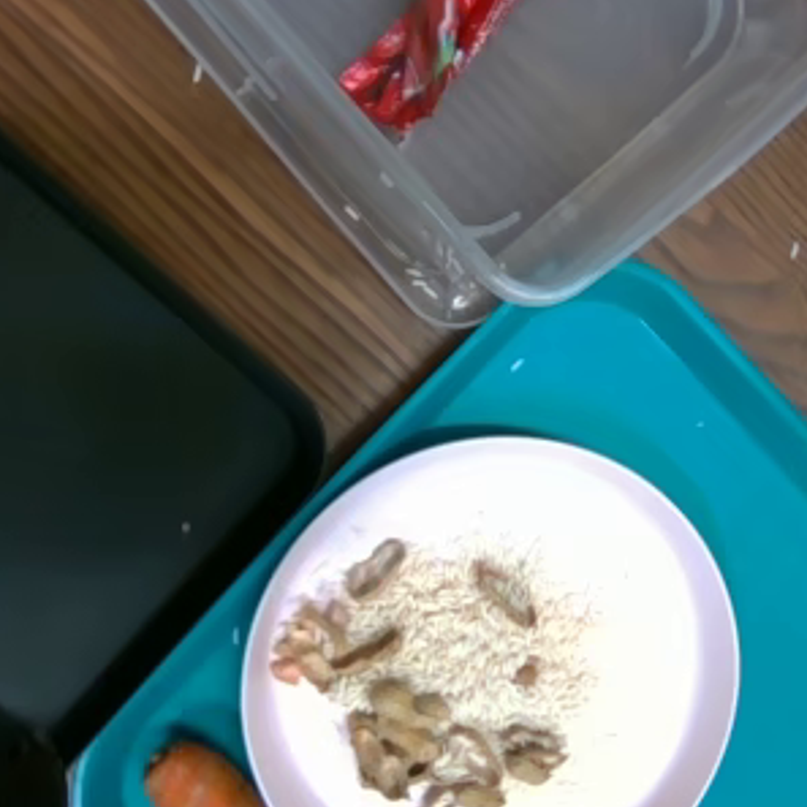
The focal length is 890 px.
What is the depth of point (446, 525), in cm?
33.0
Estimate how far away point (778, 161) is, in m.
0.343
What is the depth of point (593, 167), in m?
0.332
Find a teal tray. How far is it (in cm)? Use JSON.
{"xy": [610, 373], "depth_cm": 33.9}
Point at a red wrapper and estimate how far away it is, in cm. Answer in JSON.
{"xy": [398, 80], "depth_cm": 30.1}
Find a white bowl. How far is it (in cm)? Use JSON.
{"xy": [536, 495], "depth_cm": 33.3}
